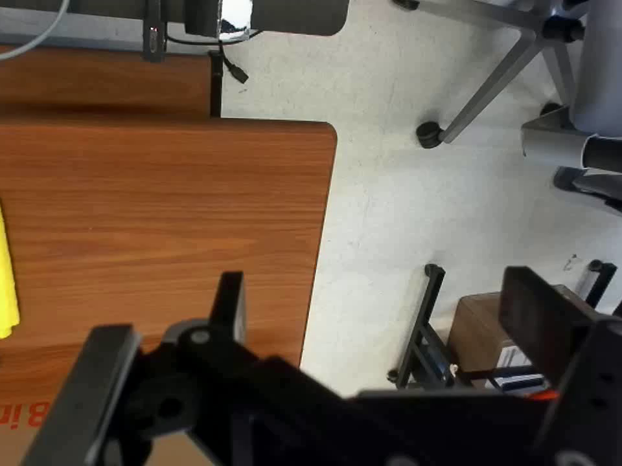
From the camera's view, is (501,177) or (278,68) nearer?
(278,68)

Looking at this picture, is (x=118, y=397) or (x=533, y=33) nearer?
(x=118, y=397)

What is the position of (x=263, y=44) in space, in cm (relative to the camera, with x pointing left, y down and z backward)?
(11.0, -43.5, -109.3)

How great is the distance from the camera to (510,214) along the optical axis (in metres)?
1.540

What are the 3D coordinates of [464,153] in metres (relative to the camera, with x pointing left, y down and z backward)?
(-0.438, -0.229, -1.376)

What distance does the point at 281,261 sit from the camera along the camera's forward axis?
531mm

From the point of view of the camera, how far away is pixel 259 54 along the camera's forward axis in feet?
3.608

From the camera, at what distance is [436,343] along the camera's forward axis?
1.583m

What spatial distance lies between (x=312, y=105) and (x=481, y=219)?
68.7 cm

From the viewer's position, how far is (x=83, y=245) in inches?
18.35

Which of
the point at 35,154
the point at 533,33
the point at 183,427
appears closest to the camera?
the point at 183,427

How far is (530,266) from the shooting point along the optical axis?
1.680 metres

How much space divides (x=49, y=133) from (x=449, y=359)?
142.2 cm

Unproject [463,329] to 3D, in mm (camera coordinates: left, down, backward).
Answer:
(-532, 337, -1677)

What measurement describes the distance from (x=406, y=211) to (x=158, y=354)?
135.7 centimetres

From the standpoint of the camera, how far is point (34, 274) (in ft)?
1.536

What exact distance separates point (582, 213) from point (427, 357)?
2.327ft

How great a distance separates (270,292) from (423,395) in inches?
17.99

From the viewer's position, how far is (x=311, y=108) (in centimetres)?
119.4

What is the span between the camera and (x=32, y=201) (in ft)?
1.422

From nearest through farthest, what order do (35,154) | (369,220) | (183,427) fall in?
(183,427) → (35,154) → (369,220)

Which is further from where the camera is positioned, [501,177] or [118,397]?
[501,177]
